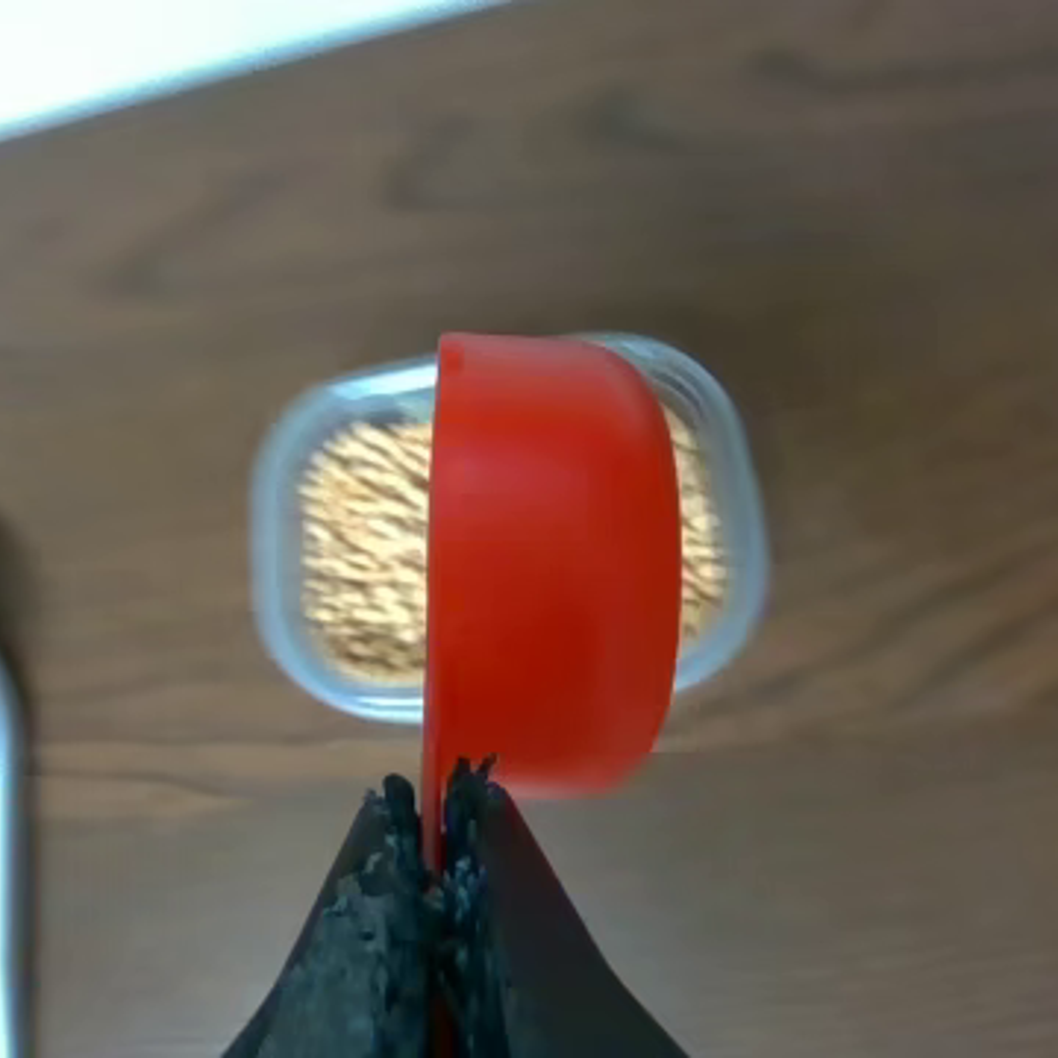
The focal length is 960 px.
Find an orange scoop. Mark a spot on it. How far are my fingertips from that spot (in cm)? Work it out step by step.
Where the fingertips would meet: at (406, 874), depth ≈ 9.5 cm
Orange scoop: at (551, 442), depth ≈ 10.5 cm
Ahead = object depth - fingertip depth = 10.5 - 9.5 = 1.0 cm
Right of the fingertips ≈ 1.6 cm
Down from the fingertips ≈ -4.4 cm
Total distance = sqrt(ahead^2 + right^2 + down^2) = sqrt(1.0^2 + 1.6^2 + (-4.4)^2) = 4.8 cm
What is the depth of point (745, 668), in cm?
34.7
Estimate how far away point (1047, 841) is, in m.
0.31
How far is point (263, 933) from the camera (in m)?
0.36
